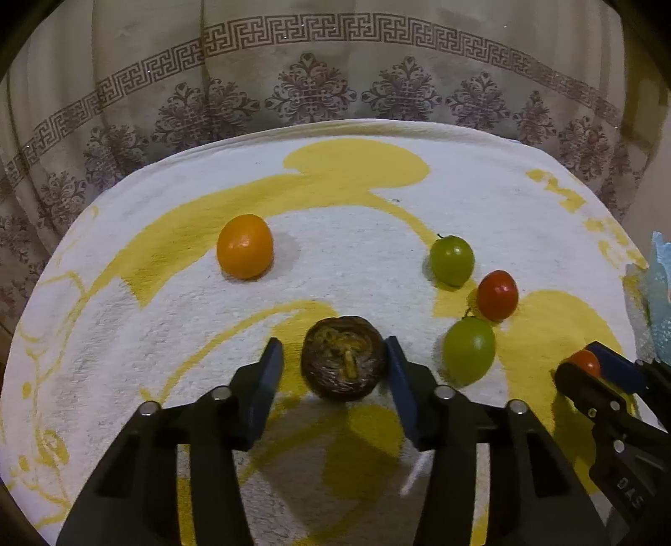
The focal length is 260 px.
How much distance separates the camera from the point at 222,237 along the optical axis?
146mm

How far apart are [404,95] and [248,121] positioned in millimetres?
255

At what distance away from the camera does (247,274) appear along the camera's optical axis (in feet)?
0.490

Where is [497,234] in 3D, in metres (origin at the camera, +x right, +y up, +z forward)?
(0.132, 0.033, 0.174)

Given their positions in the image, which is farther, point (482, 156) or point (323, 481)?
point (482, 156)

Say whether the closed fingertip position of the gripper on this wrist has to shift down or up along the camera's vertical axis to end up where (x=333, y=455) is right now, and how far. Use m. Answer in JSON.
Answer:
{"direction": "down", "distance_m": 0.044}

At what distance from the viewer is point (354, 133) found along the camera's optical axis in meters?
0.306

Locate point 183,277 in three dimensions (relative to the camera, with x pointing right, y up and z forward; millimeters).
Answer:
(-101, -1, 155)

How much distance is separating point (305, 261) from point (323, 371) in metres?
0.081

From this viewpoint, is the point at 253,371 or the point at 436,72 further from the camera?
the point at 436,72

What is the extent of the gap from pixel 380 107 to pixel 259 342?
40.0 centimetres

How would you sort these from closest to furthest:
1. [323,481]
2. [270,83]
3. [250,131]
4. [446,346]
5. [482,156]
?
[323,481], [446,346], [482,156], [270,83], [250,131]

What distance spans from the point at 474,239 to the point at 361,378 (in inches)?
5.46

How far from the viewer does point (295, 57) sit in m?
0.271

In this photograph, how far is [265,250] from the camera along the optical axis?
15.1 centimetres

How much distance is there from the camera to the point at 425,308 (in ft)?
0.460

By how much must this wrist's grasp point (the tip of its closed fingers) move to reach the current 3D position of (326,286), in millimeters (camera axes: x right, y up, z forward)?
(-3, 29, 22)

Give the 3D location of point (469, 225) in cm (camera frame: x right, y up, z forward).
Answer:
(10.9, 4.1, 18.2)

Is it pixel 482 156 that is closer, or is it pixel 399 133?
pixel 482 156

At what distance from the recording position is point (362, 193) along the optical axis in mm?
207

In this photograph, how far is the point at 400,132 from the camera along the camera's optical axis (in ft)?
0.979

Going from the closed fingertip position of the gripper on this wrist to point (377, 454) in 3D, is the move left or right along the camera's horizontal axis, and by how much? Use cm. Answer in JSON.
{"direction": "right", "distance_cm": 2.0}

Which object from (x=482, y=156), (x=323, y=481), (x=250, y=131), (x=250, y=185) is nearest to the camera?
(x=323, y=481)

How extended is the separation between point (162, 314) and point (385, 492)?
157 mm

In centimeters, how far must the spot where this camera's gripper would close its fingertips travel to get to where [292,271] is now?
5.4

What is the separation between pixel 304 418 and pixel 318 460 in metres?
0.021

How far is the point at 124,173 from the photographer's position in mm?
334
